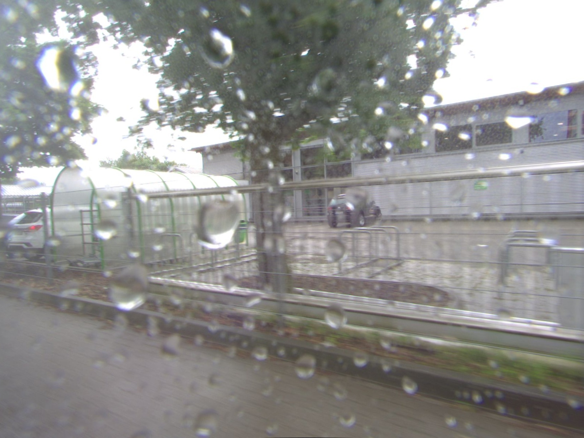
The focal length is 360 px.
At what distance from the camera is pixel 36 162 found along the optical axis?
1093 centimetres

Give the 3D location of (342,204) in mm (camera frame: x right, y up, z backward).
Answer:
(448, 120, -3123)

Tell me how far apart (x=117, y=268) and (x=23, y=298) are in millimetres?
2679

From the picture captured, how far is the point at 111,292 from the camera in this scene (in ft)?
18.2

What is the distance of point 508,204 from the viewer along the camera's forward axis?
2.50m

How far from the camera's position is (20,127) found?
28.4 feet

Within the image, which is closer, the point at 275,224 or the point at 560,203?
the point at 560,203

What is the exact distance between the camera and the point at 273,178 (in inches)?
146

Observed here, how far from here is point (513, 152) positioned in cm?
1983

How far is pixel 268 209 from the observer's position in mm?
3991

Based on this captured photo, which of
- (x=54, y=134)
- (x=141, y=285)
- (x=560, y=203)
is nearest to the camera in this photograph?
(x=560, y=203)

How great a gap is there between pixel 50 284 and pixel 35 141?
4539mm

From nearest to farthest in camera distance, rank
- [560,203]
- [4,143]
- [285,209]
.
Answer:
[560,203] → [285,209] → [4,143]

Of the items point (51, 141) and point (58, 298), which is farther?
point (51, 141)

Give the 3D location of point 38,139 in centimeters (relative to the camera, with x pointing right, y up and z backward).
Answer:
(-650, 196, -953)

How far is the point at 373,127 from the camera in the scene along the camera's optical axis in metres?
3.57

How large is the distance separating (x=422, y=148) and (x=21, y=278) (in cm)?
754

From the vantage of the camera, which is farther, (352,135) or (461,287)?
(461,287)

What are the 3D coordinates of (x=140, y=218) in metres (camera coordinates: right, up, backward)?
(-2.02, 0.01, -4.89)

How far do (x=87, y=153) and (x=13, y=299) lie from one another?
17.4 ft

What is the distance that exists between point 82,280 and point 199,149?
28.1 m

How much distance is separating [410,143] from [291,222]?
2742mm

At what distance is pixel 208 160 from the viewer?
33.4m
